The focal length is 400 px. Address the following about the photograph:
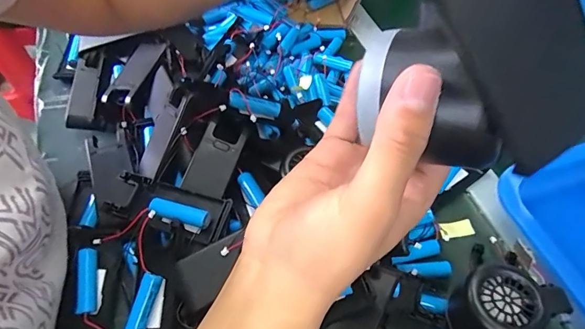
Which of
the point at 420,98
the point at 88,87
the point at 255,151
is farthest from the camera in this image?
the point at 88,87

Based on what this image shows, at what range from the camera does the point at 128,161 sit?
37.7 centimetres

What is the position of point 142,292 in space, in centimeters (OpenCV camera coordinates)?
(-10.7, 9.2, 28.5)

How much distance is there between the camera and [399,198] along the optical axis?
0.486ft

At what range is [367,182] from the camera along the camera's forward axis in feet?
0.486

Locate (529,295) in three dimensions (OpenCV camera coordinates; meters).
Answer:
(0.168, 0.093, 0.283)

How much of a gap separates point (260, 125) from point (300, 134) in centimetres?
4.4

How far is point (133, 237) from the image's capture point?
1.103ft

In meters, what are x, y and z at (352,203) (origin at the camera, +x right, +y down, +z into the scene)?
(0.023, 0.015, 0.150)

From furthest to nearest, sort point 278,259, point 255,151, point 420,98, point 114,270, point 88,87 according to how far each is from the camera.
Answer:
point 88,87 → point 255,151 → point 114,270 → point 278,259 → point 420,98

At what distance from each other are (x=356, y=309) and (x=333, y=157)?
133 mm

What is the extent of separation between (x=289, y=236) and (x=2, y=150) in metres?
0.181

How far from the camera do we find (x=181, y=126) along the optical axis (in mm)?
341

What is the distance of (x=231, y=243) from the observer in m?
0.288

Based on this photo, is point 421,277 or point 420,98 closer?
point 420,98

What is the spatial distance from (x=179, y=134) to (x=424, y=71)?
251 mm

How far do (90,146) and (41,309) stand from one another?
0.545 feet

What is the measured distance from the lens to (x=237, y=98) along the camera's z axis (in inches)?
14.64

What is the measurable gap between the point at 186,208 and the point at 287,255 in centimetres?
17.0

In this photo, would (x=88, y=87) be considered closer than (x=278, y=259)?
No

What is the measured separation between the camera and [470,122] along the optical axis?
0.505ft

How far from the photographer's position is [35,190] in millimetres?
244

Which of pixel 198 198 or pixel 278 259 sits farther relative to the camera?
pixel 198 198
